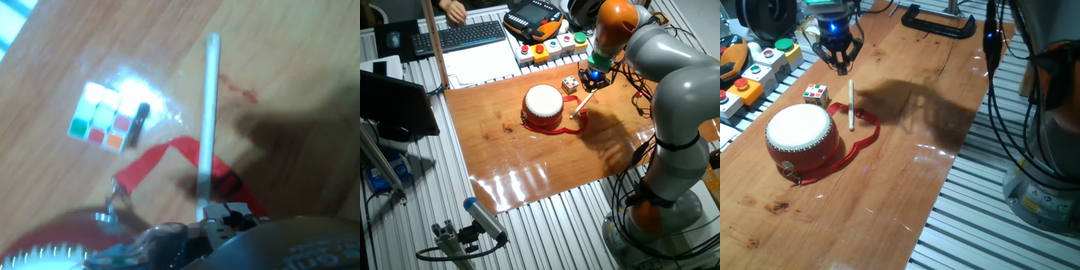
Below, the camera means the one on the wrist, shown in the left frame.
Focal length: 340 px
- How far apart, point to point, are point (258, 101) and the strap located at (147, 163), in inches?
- 5.5 in
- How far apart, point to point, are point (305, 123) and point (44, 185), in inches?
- 11.7 in
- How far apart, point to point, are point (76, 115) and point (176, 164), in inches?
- 4.8 in
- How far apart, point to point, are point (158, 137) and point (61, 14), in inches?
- 6.6 in
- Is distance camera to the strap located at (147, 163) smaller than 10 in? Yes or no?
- no
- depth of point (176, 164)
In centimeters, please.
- 37.7 cm
